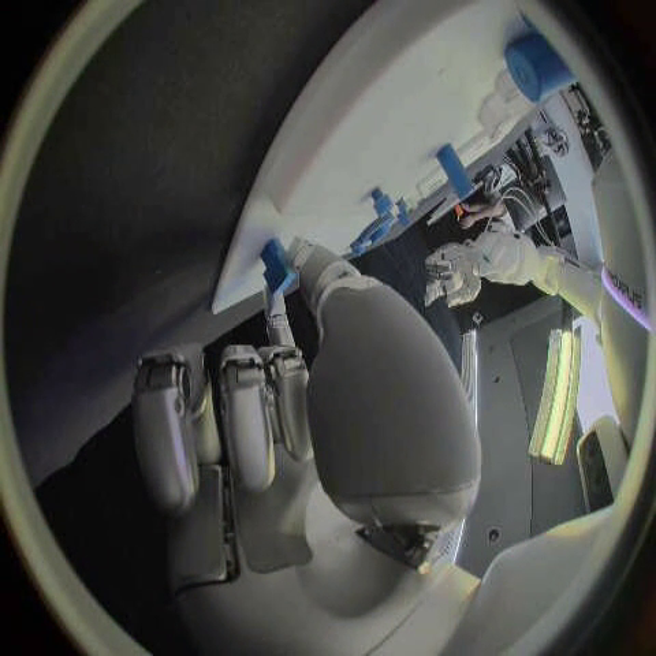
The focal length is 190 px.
Guess how far the surface at (179,305) is from the lens. Round it. Reply in plain English. -> The surface at (179,305) sits about 0.11 meters away.
Give the 3D distance separating the surface at (179,305) and the surface at (343,167). Round it. Reply in plain English. -> ~0.13 meters
What distance separates the surface at (213,317) from the camera? Round it. Reply in plain English. -> About 0.19 meters from the camera.
Hey, which is nearer the camera, the surface at (250,234) or the surface at (343,167)? Reply in plain English. -> The surface at (343,167) is closest.
How far away from the viewer does the surface at (350,161) sit? Round it. Reply in plain English. -> Depth: 0.07 meters.
